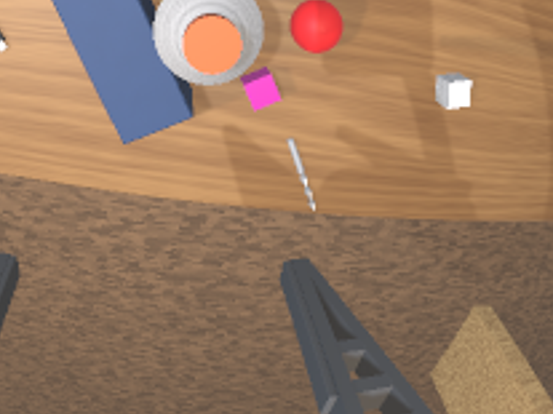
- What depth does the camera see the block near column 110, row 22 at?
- Its depth is about 0.261 metres.
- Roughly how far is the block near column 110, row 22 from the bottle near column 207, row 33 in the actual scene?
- Straight line: 0.096 metres.
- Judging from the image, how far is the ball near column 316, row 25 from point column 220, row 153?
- Straight line: 0.145 metres.
